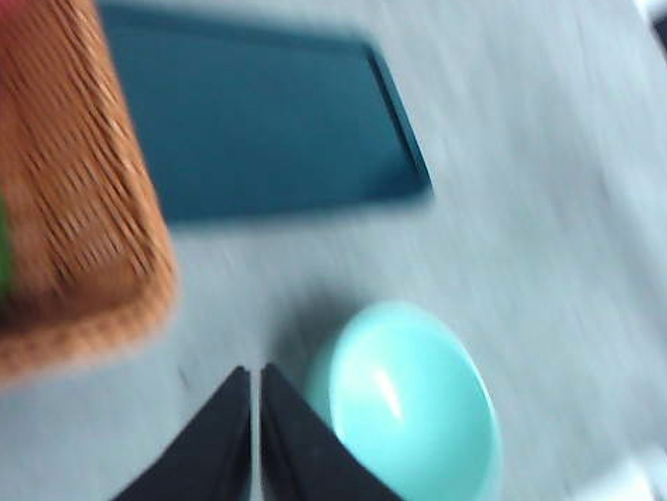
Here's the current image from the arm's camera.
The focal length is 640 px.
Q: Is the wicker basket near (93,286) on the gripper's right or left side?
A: left
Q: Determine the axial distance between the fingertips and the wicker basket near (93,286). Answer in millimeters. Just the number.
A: 171
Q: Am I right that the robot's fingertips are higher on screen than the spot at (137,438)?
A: yes
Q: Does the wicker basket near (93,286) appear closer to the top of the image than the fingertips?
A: yes
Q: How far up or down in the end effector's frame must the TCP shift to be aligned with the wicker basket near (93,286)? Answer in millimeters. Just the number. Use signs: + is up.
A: -61
